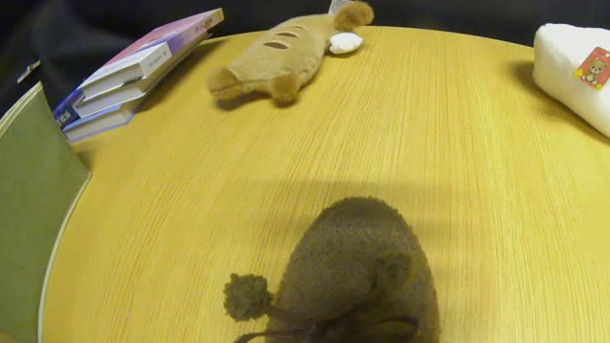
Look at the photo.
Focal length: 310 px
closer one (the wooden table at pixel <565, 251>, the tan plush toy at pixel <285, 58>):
wooden table
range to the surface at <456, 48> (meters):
0.425
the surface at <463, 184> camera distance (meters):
0.235
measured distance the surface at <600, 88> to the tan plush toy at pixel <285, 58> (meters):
0.336
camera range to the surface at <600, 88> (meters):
0.197
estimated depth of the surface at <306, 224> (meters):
0.237
